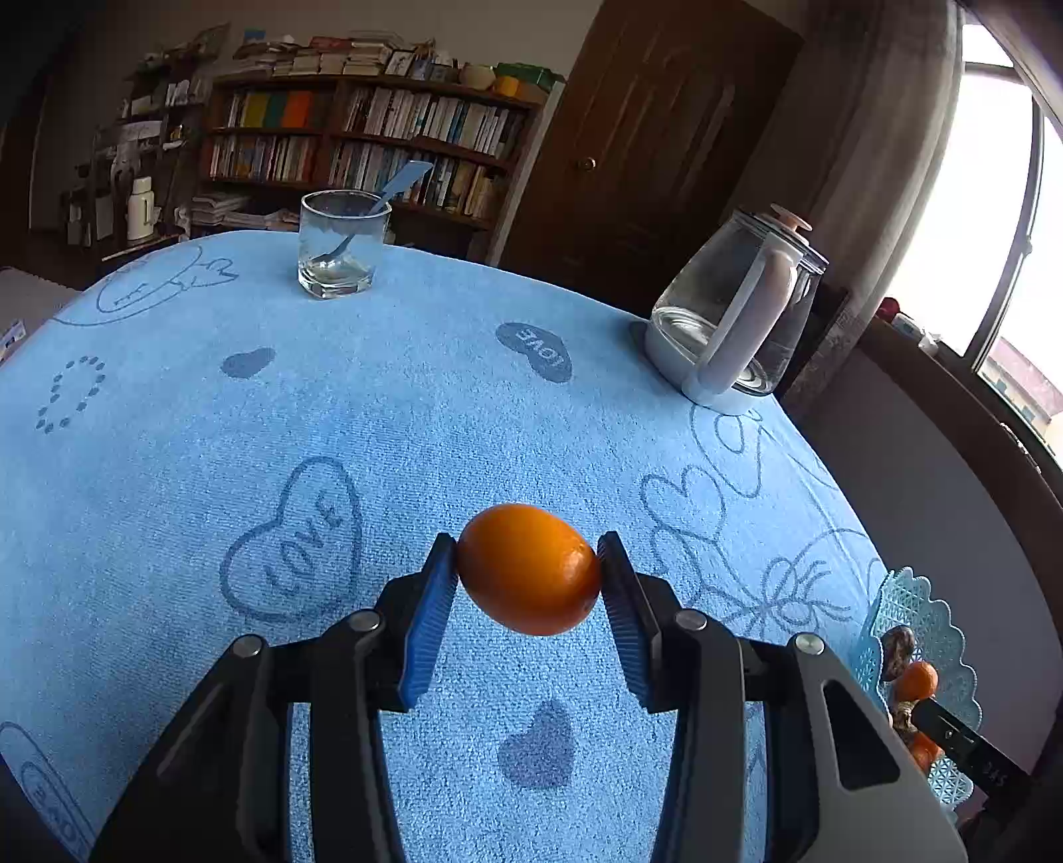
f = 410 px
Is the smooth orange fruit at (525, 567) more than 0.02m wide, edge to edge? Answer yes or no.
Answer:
Yes
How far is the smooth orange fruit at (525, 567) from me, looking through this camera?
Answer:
Around 4in.
